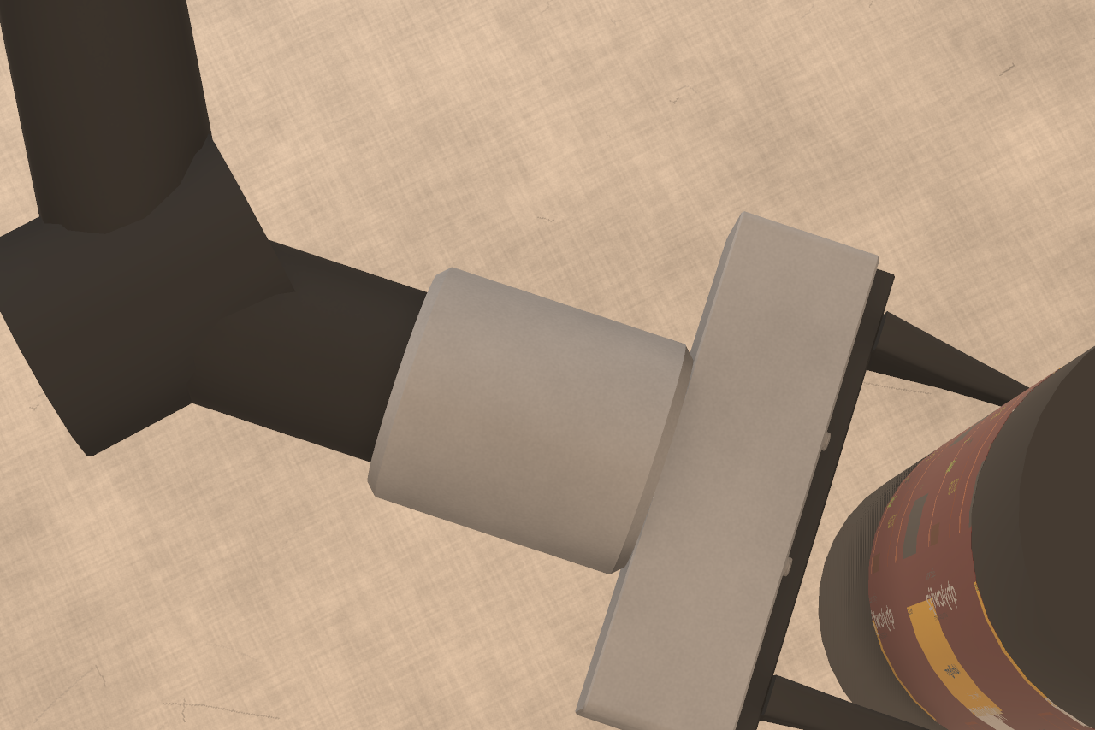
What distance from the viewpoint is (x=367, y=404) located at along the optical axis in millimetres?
596

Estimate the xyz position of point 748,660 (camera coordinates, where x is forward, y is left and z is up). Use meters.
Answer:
(0.593, -0.050, -0.074)

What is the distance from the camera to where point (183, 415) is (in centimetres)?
92.4

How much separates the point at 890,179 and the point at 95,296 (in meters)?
0.44

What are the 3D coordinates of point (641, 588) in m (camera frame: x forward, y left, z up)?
(0.595, -0.024, -0.056)

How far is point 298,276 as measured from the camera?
23.68 inches

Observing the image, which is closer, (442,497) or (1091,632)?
(1091,632)

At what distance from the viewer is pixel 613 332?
60.4 cm

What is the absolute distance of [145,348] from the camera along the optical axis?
59.0cm

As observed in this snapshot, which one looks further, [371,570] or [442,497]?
[371,570]

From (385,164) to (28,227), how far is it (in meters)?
0.35

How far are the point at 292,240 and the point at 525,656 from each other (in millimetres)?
189

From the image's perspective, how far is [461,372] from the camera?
0.59m

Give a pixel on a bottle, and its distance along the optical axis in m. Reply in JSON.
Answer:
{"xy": [977, 573], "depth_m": 0.498}

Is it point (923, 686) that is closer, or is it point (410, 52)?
point (923, 686)

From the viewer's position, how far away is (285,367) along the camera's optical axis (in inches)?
23.44

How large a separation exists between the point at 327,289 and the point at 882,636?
16.7cm

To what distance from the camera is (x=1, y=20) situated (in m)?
0.60
